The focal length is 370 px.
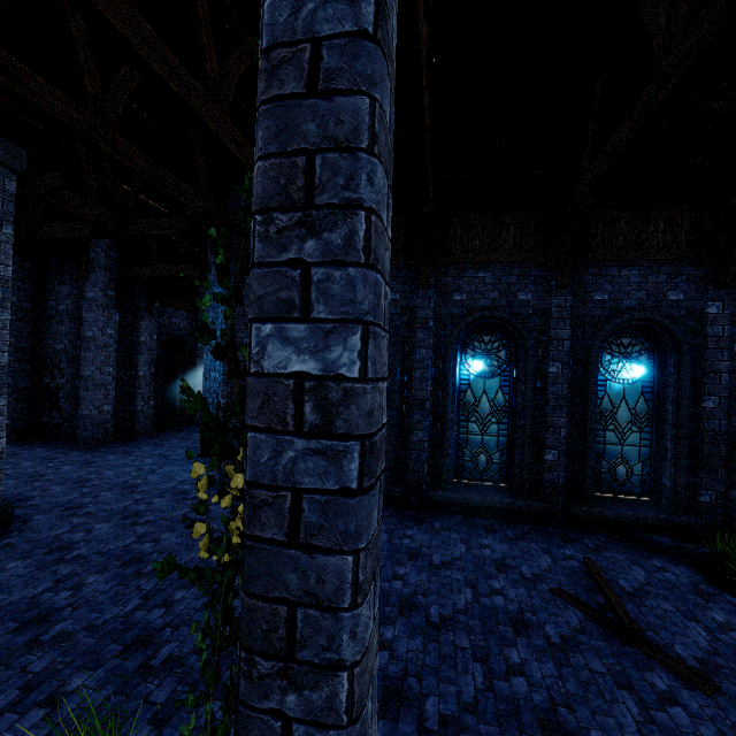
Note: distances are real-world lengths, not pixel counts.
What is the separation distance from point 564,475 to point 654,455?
2.09 metres

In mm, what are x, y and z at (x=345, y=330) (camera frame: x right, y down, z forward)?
(-77, -128, 1263)

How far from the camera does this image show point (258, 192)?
134cm

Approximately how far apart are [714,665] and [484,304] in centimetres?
666

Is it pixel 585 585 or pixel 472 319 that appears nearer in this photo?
pixel 585 585

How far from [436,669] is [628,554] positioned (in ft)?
16.7

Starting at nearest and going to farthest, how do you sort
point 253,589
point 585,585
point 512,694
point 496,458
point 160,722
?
1. point 253,589
2. point 160,722
3. point 512,694
4. point 585,585
5. point 496,458

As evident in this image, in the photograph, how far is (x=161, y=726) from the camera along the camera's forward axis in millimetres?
3346

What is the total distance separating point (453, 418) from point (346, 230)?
7783 millimetres

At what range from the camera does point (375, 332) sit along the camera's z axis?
133 centimetres

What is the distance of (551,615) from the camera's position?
5.11 meters

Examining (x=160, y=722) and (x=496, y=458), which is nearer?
(x=160, y=722)

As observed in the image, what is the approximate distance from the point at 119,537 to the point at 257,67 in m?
8.96

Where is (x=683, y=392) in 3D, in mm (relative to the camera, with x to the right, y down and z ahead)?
(6450, 505, 7520)

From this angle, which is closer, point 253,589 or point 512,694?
point 253,589

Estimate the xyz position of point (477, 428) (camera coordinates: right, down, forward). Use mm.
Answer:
(2658, 1461, 8906)

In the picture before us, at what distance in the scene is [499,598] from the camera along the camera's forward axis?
17.9 ft

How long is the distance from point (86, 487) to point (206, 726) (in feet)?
35.2

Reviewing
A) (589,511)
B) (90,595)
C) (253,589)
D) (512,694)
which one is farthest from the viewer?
(589,511)

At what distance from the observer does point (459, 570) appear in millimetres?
6180

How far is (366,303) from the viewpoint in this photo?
1282 millimetres

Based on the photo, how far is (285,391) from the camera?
130cm

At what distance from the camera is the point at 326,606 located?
1.27 metres
